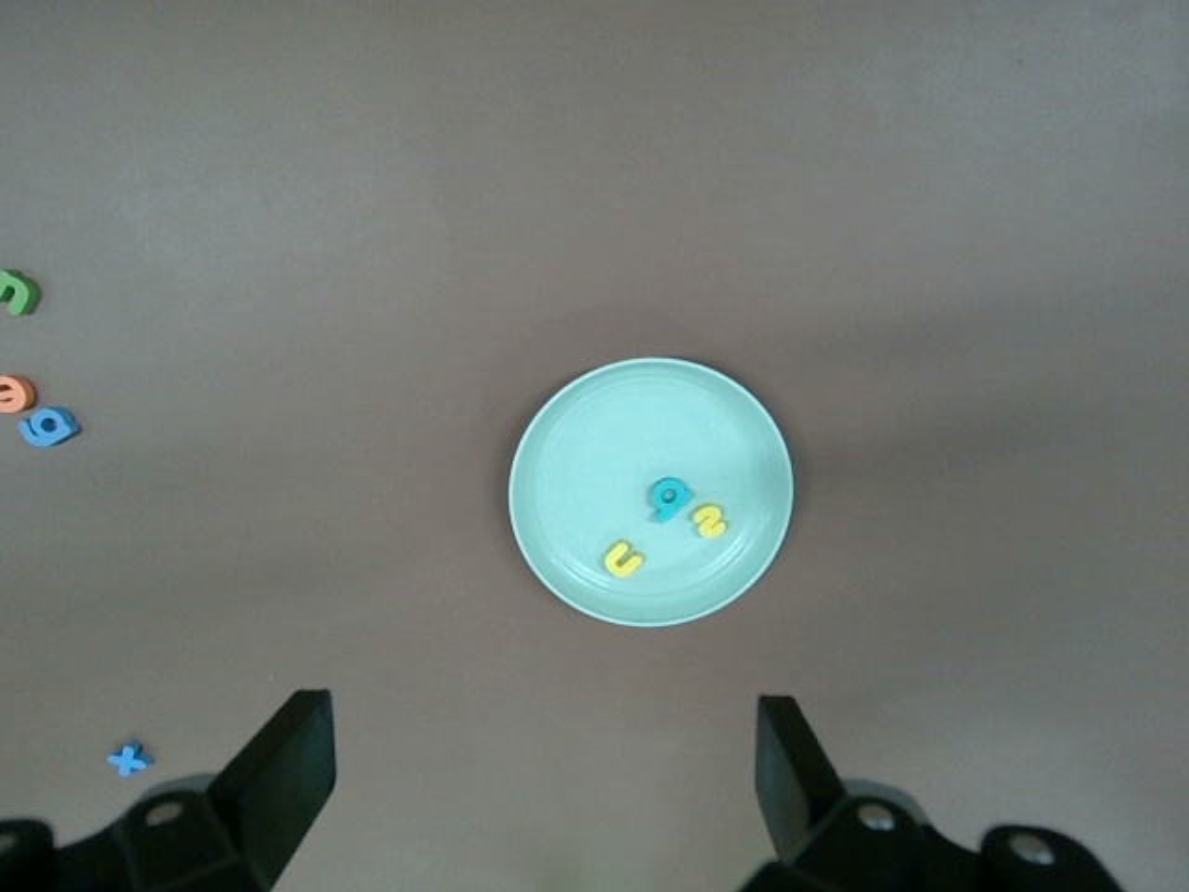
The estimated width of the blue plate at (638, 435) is 197 mm.
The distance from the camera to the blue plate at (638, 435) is 510 mm.
